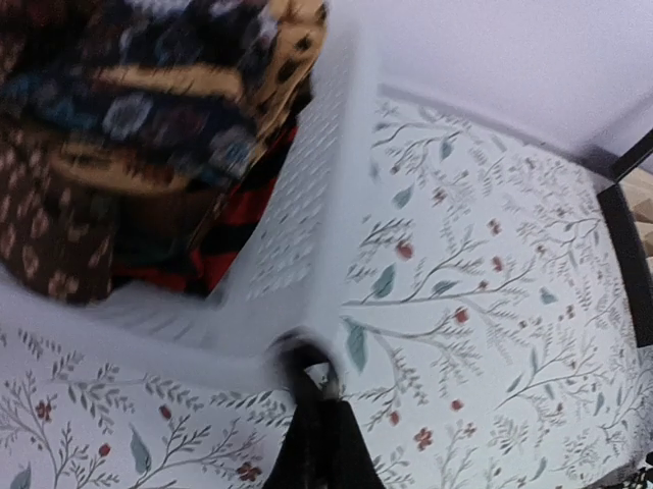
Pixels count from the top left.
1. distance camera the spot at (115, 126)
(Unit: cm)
about 14.4cm
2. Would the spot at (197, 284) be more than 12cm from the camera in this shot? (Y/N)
Y
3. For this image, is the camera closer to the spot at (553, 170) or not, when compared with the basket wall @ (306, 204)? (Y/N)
N
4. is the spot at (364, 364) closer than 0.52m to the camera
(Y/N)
Y
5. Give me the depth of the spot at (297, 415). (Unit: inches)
about 3.2in
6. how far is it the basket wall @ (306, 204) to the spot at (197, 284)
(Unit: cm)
about 7.7cm
